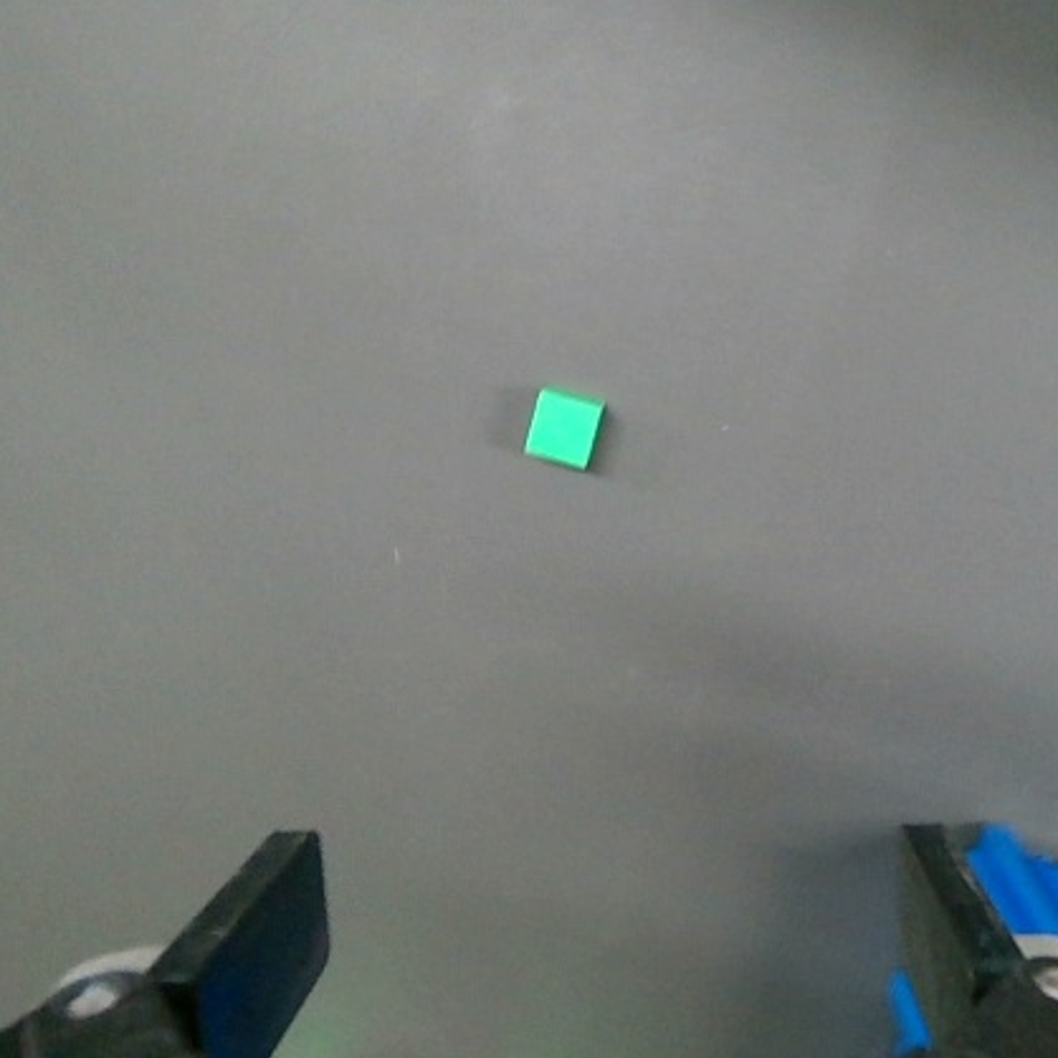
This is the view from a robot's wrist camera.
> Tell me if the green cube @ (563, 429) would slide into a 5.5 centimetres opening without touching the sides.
Yes.
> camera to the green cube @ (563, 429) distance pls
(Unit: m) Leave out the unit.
0.564
